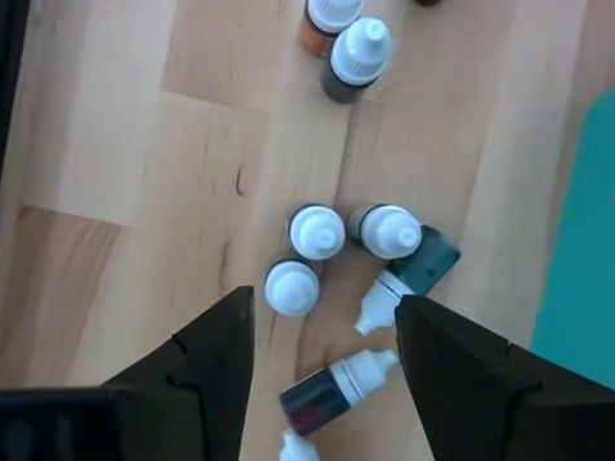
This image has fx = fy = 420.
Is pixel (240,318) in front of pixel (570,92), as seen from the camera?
Yes
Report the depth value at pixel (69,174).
~158 mm
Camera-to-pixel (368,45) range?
~122 mm
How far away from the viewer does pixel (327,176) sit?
~167 mm
